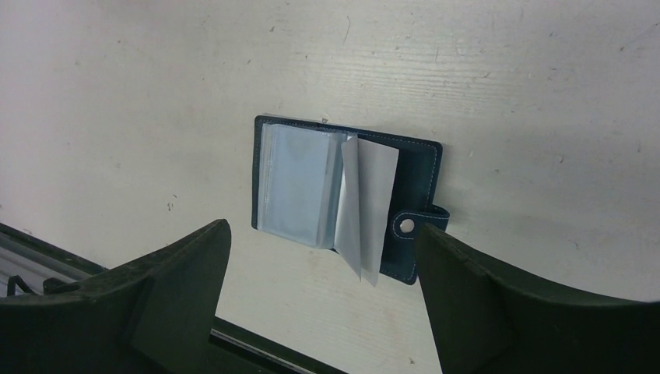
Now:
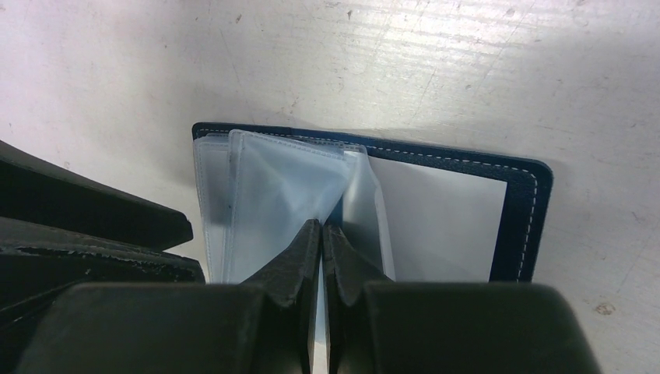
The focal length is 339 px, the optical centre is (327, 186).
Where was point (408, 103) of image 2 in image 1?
[336, 95]
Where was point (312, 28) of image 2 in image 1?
[288, 64]
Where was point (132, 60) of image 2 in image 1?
[179, 88]
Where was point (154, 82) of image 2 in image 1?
[194, 100]
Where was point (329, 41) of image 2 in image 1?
[297, 70]
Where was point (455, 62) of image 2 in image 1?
[354, 75]
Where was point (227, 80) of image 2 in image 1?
[242, 94]
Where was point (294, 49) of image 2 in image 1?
[279, 75]
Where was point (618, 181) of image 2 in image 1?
[423, 118]
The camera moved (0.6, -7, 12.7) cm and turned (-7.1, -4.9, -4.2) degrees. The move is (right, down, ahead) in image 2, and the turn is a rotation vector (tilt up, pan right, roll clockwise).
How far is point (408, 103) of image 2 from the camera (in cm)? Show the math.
In image 1: (336, 95)
Lens distortion: small
Corrected for the turn = (336, 95) rotated by (7.1, 4.9, 4.2) degrees = (375, 49)
Shift in y = 49 - 103 = -54 px
Pixels from centre = 49 - 186 = -137 px
Depth = (focal length × move down - pixels from centre × move ahead) / shift = (339 × (-7) - (-137) × 12.7) / (-54) = (-2373 - (-1739.9)) / (-54) = -633.1 / (-54) = 11.7 cm
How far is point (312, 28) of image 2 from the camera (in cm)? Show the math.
In image 1: (288, 64)
Lens distortion: small
Corrected for the turn = (288, 64) rotated by (7.1, 4.9, 4.2) degrees = (327, 13)
Shift in x = 327 - 312 = 15 px
Pixels from centre = 327 - 327 = 0 px
Depth = (focal length × move right - pixels from centre × move ahead) / shift = (339 × 0.6 - 0 × 12.7) / 15 = (203.4 - 0) / 15 = 203.4 / 15 = 13.6 cm
